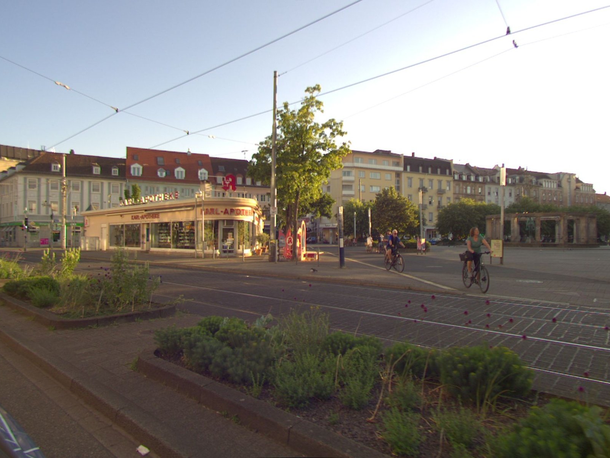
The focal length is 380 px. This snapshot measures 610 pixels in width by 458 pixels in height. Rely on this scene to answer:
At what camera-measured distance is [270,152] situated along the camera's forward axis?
73.7ft

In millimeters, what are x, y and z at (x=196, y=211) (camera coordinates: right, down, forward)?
(-7651, -1181, 26837)

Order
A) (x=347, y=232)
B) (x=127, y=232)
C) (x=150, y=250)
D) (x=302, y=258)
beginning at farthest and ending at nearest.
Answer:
(x=347, y=232) > (x=127, y=232) > (x=150, y=250) > (x=302, y=258)

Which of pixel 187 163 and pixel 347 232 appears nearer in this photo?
pixel 347 232

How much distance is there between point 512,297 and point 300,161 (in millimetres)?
15678

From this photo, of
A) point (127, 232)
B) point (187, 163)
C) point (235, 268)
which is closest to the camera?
point (235, 268)

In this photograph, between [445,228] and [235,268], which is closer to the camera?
[235,268]

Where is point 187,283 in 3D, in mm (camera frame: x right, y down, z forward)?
(-3898, 1735, 12568)

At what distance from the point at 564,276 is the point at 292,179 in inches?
540

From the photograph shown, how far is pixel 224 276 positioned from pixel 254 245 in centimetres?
2028

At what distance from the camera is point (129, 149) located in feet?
233

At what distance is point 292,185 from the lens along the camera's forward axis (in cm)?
2179

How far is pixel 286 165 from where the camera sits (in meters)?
22.8

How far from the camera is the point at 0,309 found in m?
7.36

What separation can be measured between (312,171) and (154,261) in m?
11.8

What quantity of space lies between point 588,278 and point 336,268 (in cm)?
980

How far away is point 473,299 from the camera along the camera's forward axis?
9249 mm

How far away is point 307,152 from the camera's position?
77.8ft

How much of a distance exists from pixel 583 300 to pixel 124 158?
73.2 metres

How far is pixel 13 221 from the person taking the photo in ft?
190

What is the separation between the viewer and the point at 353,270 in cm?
1745

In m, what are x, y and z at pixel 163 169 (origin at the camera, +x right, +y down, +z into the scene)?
(-26.24, -10.74, 70.27)

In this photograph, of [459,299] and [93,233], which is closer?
[459,299]
